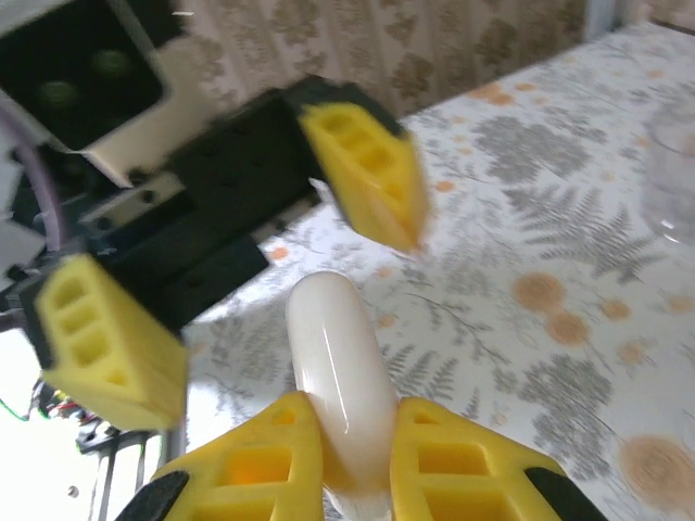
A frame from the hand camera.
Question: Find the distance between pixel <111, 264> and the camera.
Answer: 6.4 inches

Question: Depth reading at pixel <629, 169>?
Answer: 16.5 inches

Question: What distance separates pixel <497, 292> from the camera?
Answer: 14.4 inches

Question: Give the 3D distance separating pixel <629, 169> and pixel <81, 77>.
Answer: 18.3 inches

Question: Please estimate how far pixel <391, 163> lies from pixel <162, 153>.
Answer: 3.9 inches

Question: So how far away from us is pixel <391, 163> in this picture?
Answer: 5.5 inches

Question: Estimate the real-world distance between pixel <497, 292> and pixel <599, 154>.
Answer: 8.3 inches

